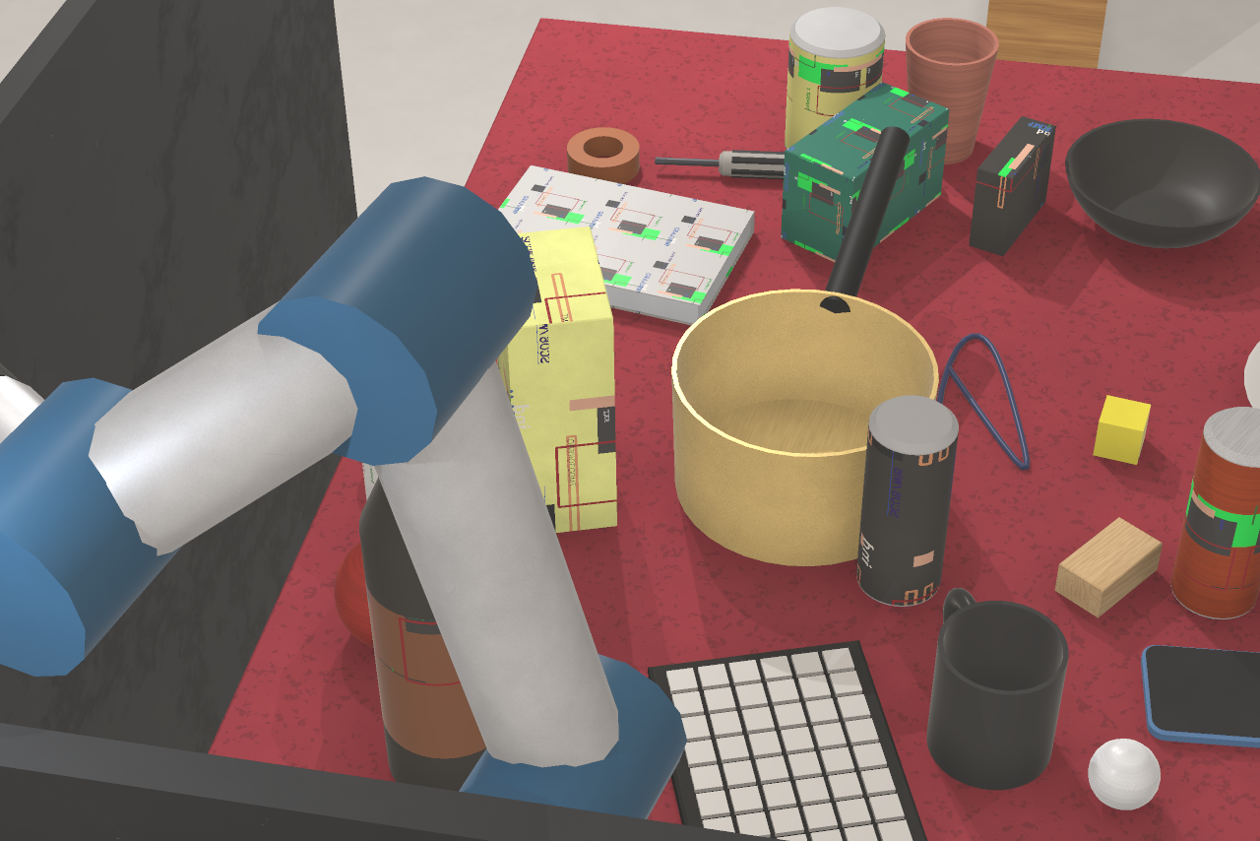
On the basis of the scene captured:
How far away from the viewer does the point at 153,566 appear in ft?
2.873

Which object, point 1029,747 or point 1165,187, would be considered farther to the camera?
point 1165,187

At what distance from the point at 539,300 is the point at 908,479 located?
0.806ft

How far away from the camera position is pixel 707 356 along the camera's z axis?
1.429 m

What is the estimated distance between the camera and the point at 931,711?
123.1 cm

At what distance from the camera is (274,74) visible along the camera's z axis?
180.8 centimetres

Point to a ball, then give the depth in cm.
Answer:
(1124, 774), 118.8 cm

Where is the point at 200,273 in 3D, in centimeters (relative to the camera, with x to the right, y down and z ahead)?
(-34.0, -11.6, 169.3)

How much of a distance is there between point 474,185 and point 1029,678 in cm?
66.2

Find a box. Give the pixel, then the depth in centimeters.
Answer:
[845,163], 157.2 centimeters

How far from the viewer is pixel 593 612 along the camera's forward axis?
1336 millimetres

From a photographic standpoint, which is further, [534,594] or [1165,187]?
[1165,187]

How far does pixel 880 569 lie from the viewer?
1.317m

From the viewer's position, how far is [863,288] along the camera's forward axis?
1590mm

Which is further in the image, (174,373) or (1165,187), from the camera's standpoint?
(1165,187)

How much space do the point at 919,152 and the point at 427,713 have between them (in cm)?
66.5

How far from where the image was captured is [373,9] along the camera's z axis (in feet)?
11.207

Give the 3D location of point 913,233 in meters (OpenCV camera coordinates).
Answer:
(0.218, -0.143, 1.642)

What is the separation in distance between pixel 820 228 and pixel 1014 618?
18.15 inches
